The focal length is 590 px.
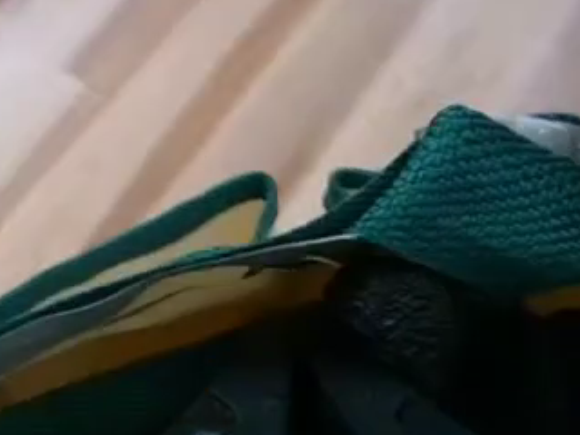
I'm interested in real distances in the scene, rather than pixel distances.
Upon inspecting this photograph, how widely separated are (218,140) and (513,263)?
0.171m

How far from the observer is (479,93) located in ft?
0.935

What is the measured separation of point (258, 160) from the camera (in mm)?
256

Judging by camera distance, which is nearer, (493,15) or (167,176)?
(167,176)

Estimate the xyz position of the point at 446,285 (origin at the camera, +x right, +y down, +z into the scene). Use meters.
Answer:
(0.028, 0.012, 0.108)

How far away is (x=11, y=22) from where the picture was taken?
10.55 inches

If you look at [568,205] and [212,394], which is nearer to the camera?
[212,394]

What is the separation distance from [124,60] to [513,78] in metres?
0.183

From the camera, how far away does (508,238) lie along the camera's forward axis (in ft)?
0.348

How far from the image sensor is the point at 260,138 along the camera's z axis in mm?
261

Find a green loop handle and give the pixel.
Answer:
(341, 191)

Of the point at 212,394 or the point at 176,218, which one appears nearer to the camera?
the point at 212,394

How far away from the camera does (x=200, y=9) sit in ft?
0.936

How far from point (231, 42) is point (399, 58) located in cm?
8.0

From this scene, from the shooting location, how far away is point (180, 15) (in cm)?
28.2

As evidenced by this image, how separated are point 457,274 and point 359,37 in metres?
0.208

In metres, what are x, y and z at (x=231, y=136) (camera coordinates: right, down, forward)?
(-0.026, -0.035, 0.259)

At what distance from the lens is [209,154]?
0.834ft
